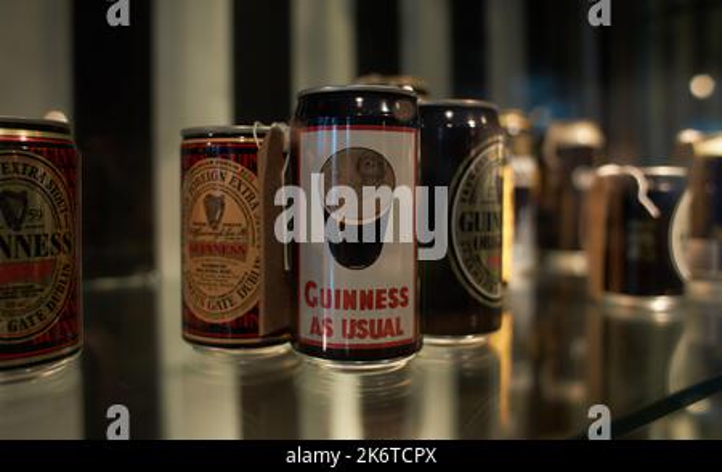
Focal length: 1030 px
Input: The blurred can in background located at (470,219) and the vintage beer can located at (358,268): distance, in metres? Answer in JSON.
Output: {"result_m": 0.093}
Input: camera to the blurred can in background located at (470,219) distance pls
In metres, please. Answer in JSON.
Output: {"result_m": 0.612}
Input: Would you say the vintage beer can located at (358,268) lies more than 0.4 m from where the camera is? Answer in JSON.
Output: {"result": true}
Input: How far is the point at (23,191) from the can lid located at (358,90), in metres? Answer in JSON.
Output: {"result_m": 0.182}
Input: Tell me how far into the scene the can lid located at (358,90) sits, measured from the camera. In metres, please. Answer in JSON.
Output: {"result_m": 0.545}
